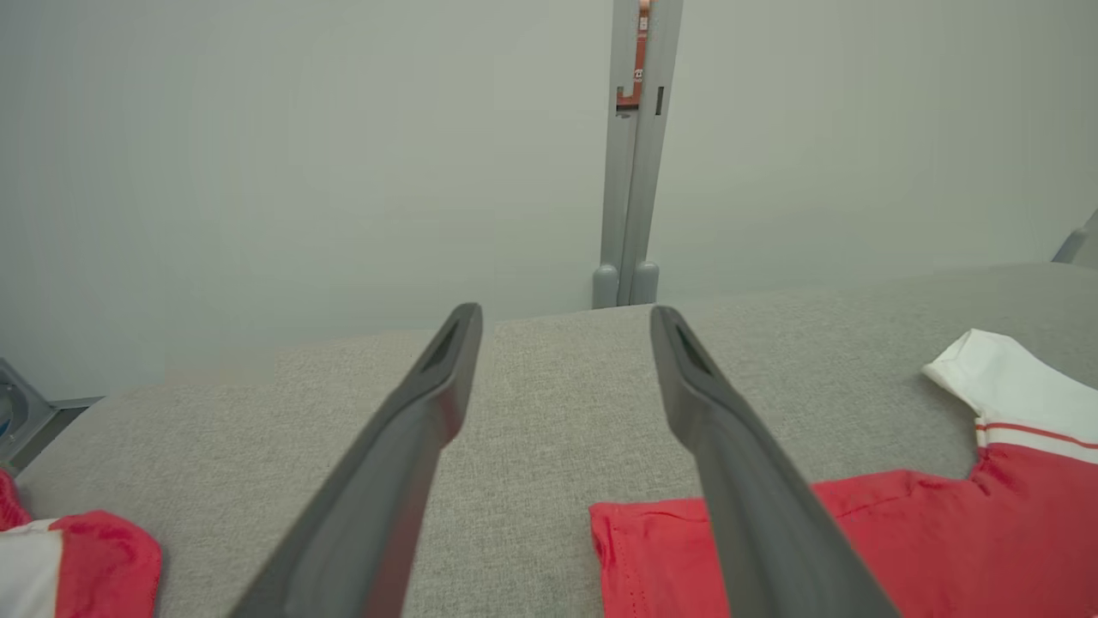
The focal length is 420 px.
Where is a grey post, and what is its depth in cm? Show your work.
Location: (636, 154)
Edge pixels: (605, 152), (661, 156)
Apparent span = √((661 − 605)² + (156 − 152)²) = 56 px
True span ≈ 7.8 cm
Distance = focal length × true span ÷ apparent span = 420 × 7.8 ÷ 56 = 58.5 cm
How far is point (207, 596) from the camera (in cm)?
19.3
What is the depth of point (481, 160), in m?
0.55
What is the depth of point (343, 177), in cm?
53.5
